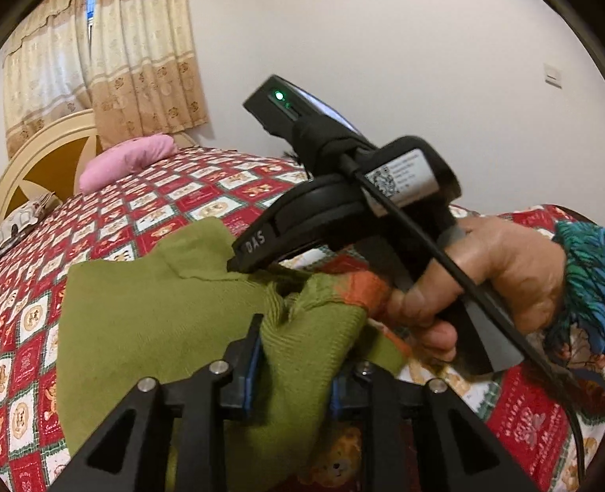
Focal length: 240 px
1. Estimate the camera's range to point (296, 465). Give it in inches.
Around 2.6 inches.
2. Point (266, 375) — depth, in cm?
Around 8.5 centimeters.
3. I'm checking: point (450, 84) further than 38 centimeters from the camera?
Yes.
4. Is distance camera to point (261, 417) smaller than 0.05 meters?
No.
